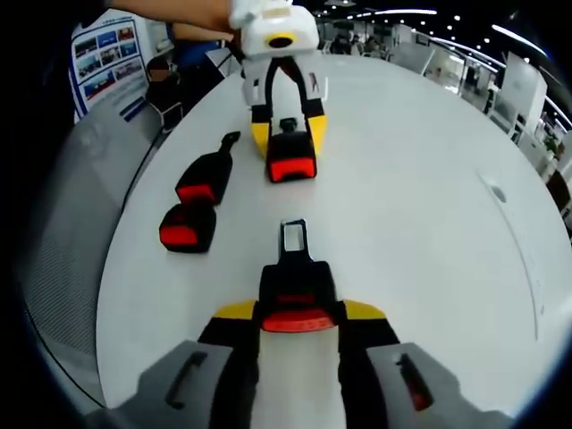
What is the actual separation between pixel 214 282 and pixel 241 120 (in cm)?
29.6

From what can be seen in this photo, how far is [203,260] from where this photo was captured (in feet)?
0.505

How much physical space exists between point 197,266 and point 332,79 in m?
0.618

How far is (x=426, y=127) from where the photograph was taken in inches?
10.69

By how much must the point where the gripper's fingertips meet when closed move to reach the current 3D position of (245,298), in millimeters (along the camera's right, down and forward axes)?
(-41, 0, 7)

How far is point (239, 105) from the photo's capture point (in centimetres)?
37.0

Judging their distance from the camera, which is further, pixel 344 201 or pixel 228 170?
pixel 228 170

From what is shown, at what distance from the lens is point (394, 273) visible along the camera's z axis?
132 millimetres

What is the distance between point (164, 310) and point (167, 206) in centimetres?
13.1

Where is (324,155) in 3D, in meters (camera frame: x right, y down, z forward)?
(0.039, -0.077, 0.222)

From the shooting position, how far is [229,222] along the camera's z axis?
17.6cm

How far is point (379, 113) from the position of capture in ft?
0.975

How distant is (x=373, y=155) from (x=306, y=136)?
9.0cm

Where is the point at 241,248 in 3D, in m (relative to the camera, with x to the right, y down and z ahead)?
(-0.045, 0.026, 0.159)

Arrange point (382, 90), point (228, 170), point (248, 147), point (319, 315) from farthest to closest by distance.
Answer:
point (382, 90)
point (248, 147)
point (228, 170)
point (319, 315)

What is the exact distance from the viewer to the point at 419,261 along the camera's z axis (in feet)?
0.439

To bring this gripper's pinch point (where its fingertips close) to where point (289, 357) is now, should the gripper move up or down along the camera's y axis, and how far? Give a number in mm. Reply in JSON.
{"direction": "down", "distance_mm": 34}

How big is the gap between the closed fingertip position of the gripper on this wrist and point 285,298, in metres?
0.027

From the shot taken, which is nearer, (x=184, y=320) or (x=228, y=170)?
(x=184, y=320)

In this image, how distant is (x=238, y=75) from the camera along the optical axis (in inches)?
26.56

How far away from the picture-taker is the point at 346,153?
0.223m

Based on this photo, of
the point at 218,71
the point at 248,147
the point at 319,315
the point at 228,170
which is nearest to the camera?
the point at 319,315

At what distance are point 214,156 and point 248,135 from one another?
94 millimetres

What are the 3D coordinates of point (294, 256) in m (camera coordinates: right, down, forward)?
(0.001, 0.029, 0.138)

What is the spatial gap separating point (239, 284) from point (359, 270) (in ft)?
0.314

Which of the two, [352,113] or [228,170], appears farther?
[352,113]

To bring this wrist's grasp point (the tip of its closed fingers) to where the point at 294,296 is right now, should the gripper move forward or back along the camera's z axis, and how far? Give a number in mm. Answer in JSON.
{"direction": "back", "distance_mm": 21}
